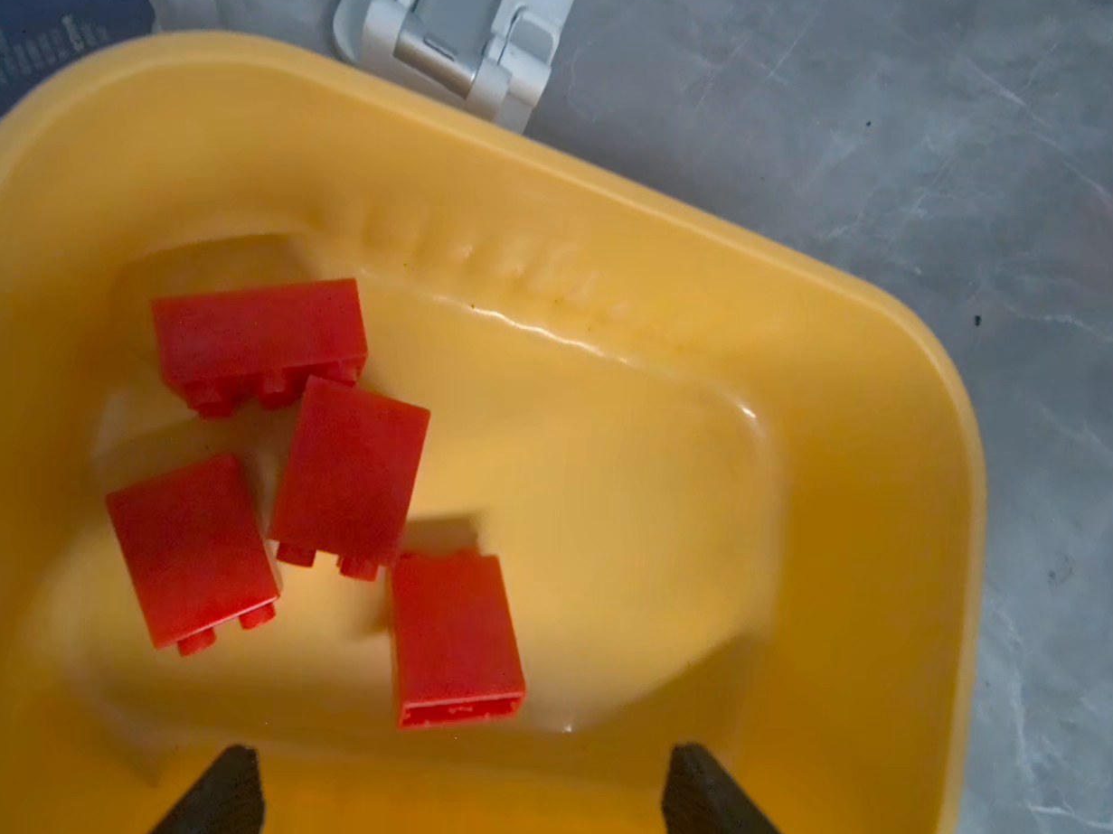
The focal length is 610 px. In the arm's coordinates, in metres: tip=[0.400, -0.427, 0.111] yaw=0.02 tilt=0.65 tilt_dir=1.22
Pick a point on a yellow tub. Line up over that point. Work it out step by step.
Yellow tub: at (706, 446)
Going straight down, the gripper lands at: (403, 681)
Offset right in the picture ≈ 0.109 m
Offset up in the picture ≈ 0.062 m
Picture right, in the arm's axes = (cos(yaw), sin(yaw)) = (cos(0.02), sin(0.02)) = (1.000, 0.020)
Picture up, in the arm's axes = (-sin(yaw), cos(yaw)) = (-0.020, 1.000)
Move = offset right × picture right + offset up × picture up = 0.109 × (1.000, 0.020) + 0.062 × (-0.020, 1.000) = (0.108, 0.064) m
Target = tip + move = (0.400, -0.427) + (0.108, 0.064) = (0.508, -0.363) m
Length of the move = √(0.108² + 0.064²) = 0.126 m
Lined up already (within 0.02 m)? 0.126 ≥ 0.02, so no
